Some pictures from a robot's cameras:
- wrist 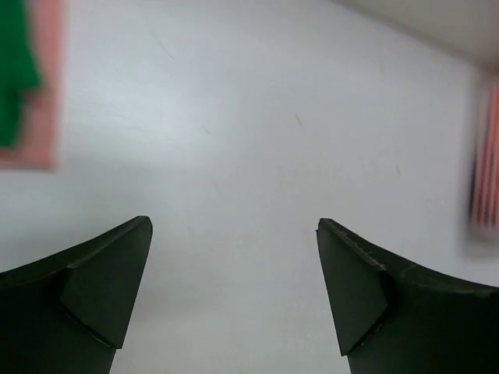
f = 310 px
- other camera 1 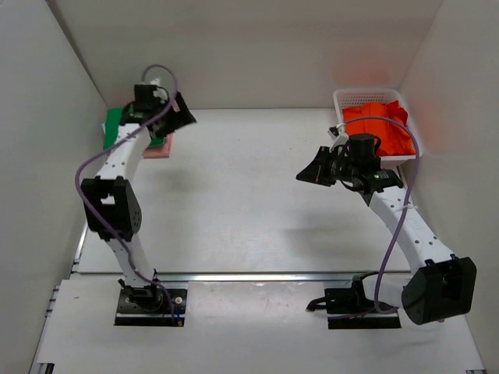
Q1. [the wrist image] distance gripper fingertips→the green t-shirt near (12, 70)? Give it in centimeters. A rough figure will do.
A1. My estimate: 25cm.

